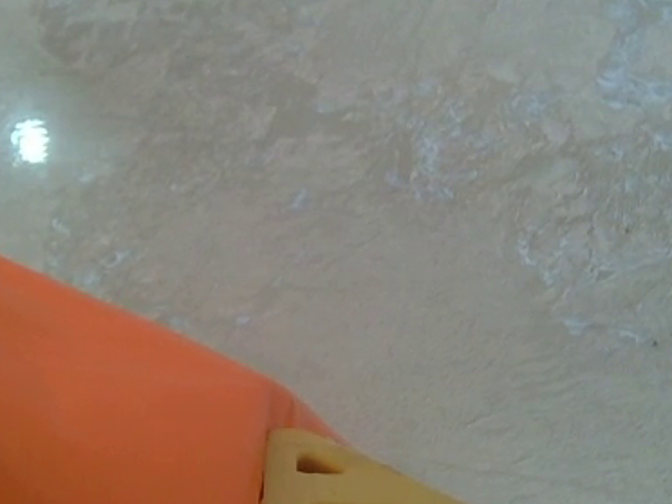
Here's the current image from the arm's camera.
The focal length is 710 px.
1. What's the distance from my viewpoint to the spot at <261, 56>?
Close to 31.3 centimetres.
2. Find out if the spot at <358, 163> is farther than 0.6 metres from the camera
No
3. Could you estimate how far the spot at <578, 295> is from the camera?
Roughly 25.0 centimetres from the viewpoint.
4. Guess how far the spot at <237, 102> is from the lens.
I'd say 30.6 centimetres.
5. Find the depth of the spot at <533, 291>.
Around 25.3 centimetres.
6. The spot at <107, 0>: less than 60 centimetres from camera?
Yes
